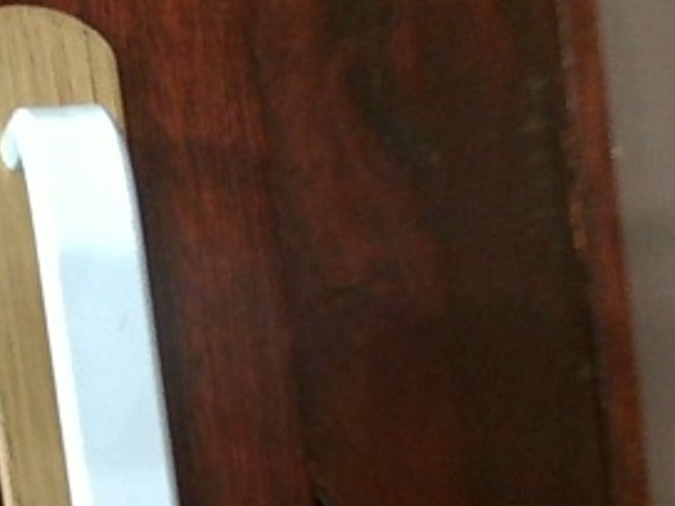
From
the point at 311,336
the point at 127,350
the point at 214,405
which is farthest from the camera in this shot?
the point at 311,336

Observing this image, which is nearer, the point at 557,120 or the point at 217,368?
the point at 217,368

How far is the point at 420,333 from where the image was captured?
23.8 cm

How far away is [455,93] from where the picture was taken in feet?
0.808

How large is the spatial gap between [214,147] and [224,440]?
52 mm

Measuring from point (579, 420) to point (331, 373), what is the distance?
71mm

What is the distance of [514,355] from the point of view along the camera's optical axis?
248mm

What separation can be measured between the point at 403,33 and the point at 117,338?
0.136m

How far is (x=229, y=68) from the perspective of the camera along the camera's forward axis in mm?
174

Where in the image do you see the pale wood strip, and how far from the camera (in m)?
[11, 383], 0.150 m

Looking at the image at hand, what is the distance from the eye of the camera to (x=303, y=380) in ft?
0.738

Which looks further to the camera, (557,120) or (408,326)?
(557,120)

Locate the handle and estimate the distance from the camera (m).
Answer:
(115, 504), 0.129 m

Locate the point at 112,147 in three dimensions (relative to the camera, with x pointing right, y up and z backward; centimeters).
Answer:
(-3.2, 1.5, -13.7)

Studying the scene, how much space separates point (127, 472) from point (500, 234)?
14.1 cm

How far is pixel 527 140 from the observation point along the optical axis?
0.253m

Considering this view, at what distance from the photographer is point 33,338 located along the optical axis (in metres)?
0.151

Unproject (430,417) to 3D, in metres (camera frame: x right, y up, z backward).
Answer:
(0.023, -0.041, -0.237)

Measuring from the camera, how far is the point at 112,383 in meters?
0.130
